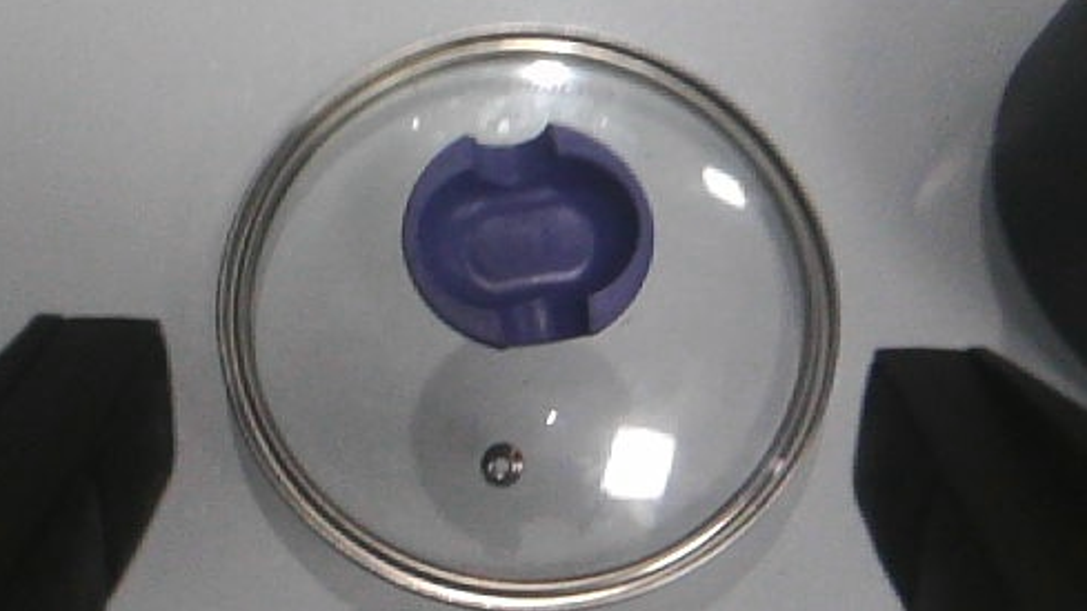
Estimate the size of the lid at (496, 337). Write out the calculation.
Actual size ≈ 17.2 cm
Edges: (260, 464), (793, 180)
Apparent size = √((793 − 260)² + (464 − 180)²) = 604 px
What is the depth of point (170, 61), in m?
0.346
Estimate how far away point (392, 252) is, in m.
0.320
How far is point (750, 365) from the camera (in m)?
0.305
